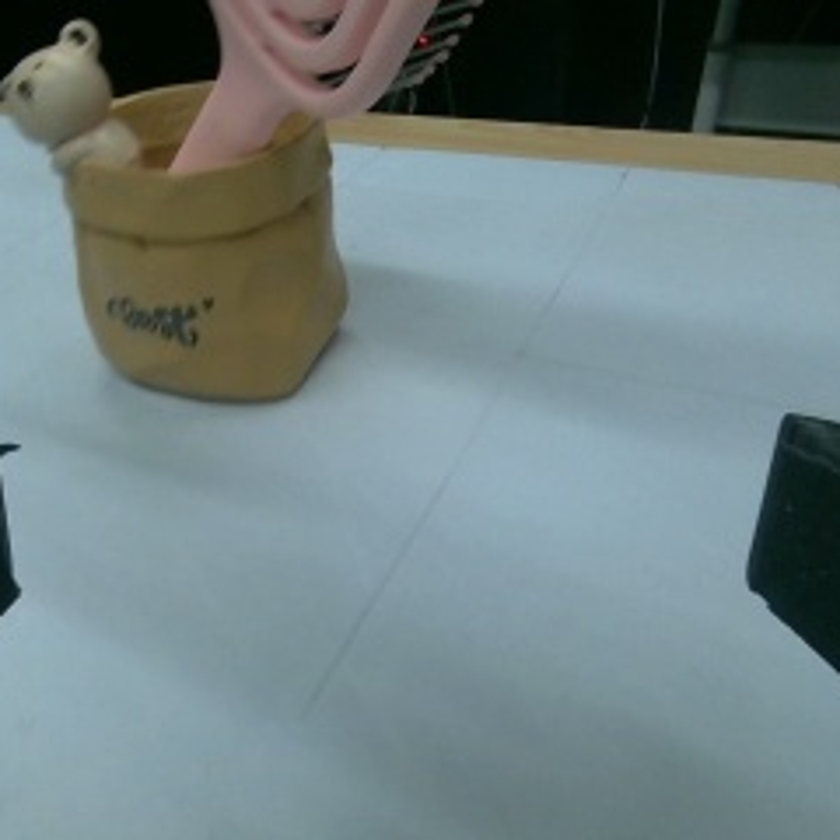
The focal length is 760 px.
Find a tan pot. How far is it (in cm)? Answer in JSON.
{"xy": [208, 260], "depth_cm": 20.5}
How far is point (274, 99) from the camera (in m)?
0.188
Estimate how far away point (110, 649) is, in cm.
17.4
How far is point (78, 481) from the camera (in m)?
0.220
